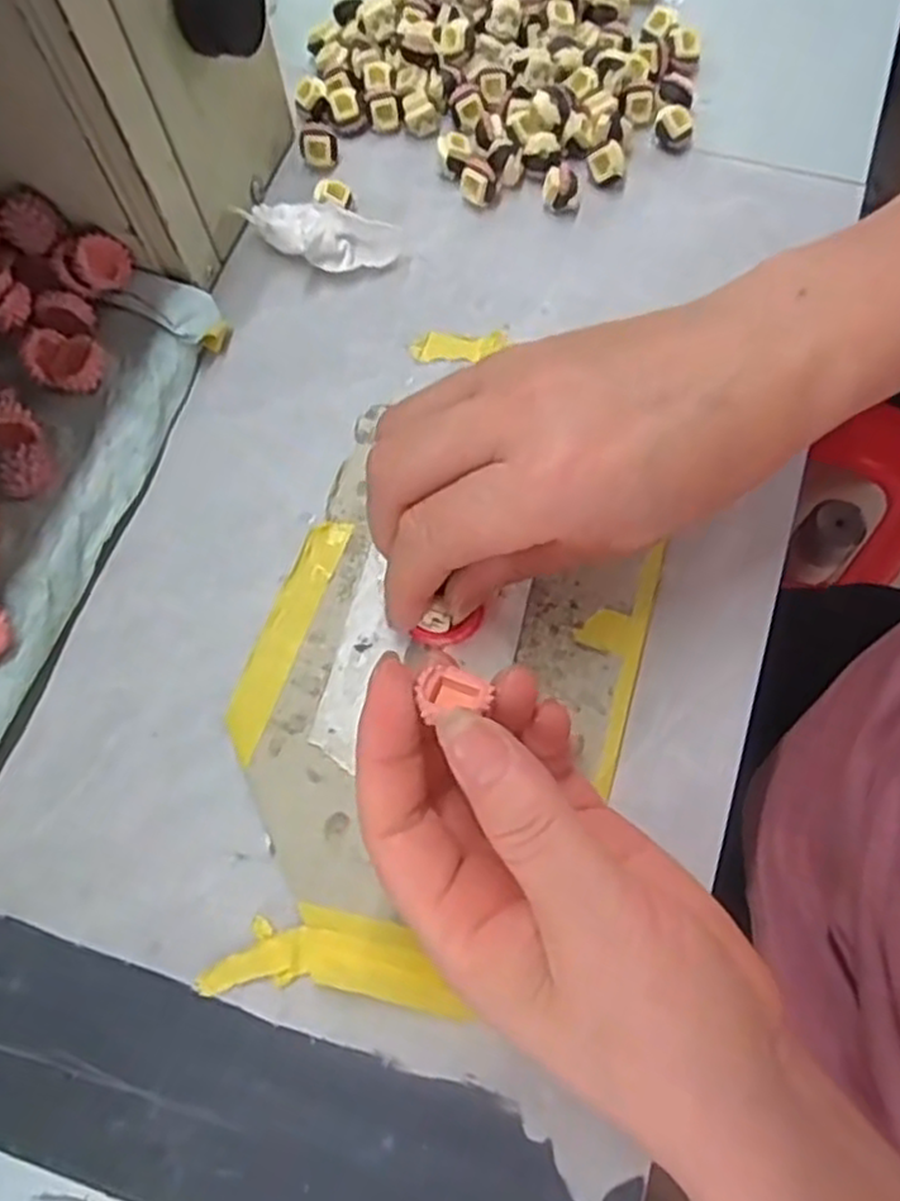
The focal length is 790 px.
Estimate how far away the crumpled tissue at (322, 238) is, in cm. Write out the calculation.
Edges: (248, 210), (395, 262)
Real size ≈ 6.4 cm
Apparent size = √((395 - 248)² + (262 - 210)²) = 156 px
Depth = focal length · real size / apparent size = 790 · 6.4 / 156 = 32.4 cm
